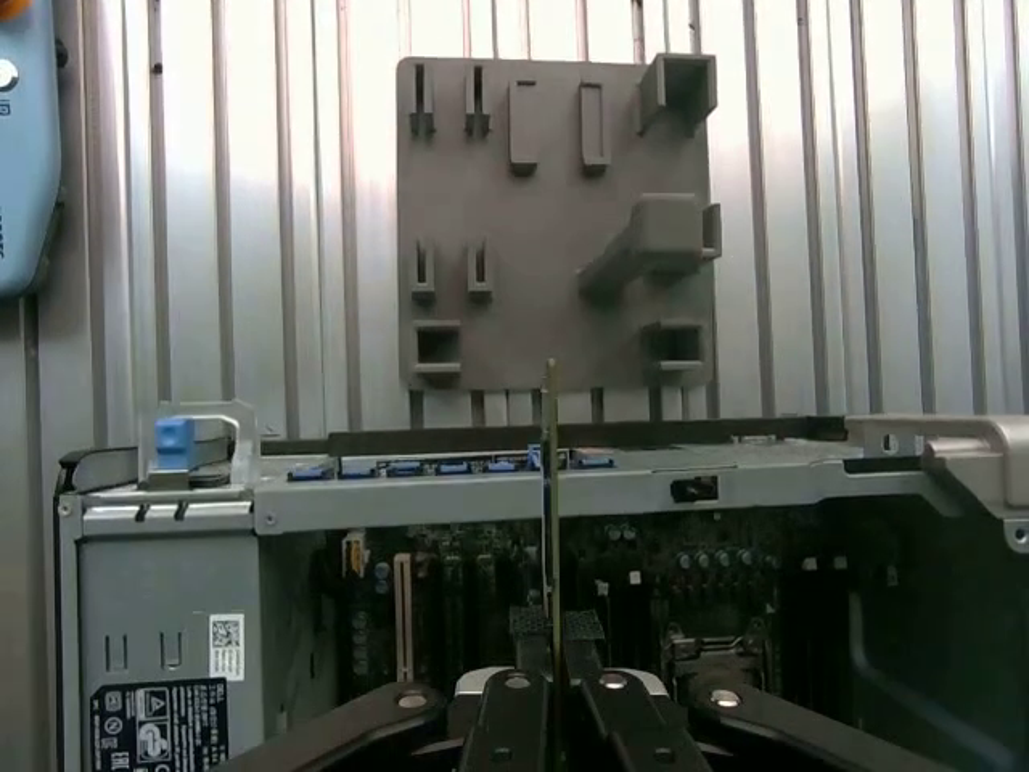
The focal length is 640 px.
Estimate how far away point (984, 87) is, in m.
0.46
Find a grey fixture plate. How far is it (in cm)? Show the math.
Location: (508, 205)
Edges: (399, 225), (718, 221)
Apparent size = √((718 - 399)² + (225 - 221)²) = 319 px
Real size ≈ 20.0 cm
Depth = focal length · real size / apparent size = 640 · 20.0 / 319 = 40.1 cm
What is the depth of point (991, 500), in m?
0.27
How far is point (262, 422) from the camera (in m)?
0.40
